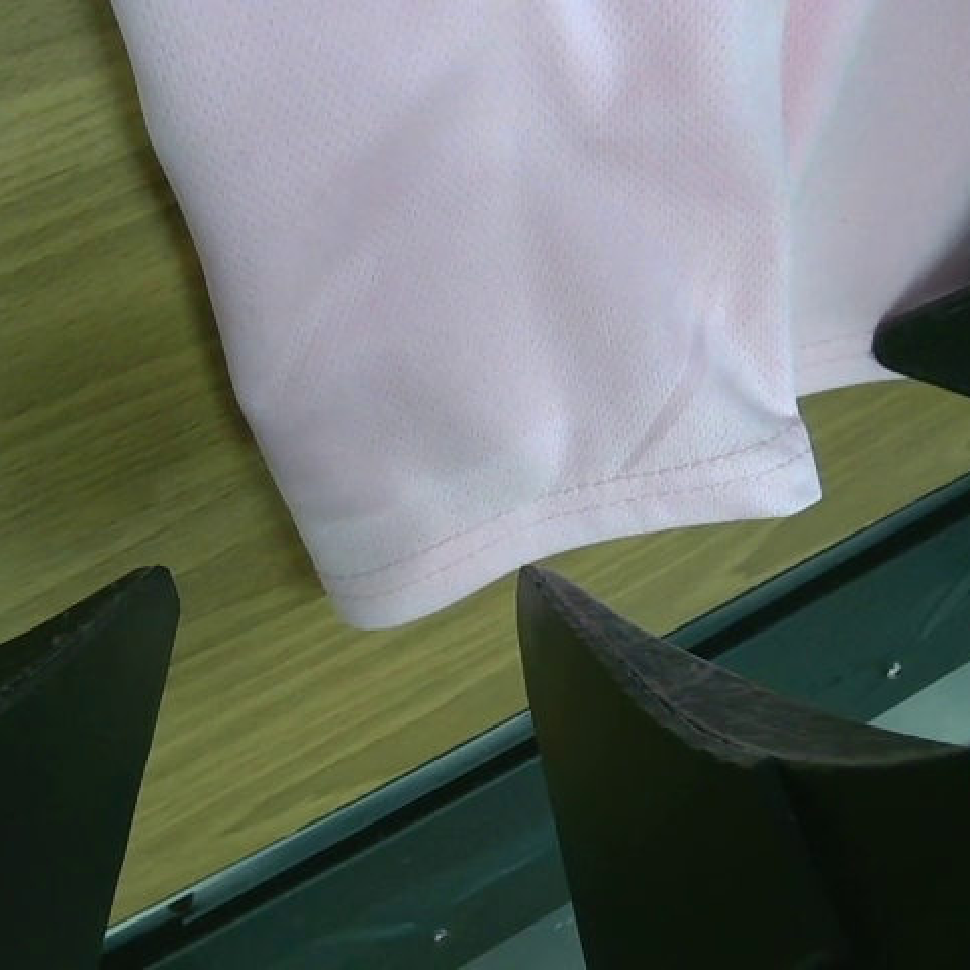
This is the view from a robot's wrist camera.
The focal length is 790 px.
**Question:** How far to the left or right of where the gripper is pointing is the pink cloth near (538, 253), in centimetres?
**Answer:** right: 3.8cm

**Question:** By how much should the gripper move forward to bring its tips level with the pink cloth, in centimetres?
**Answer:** about 5.3cm

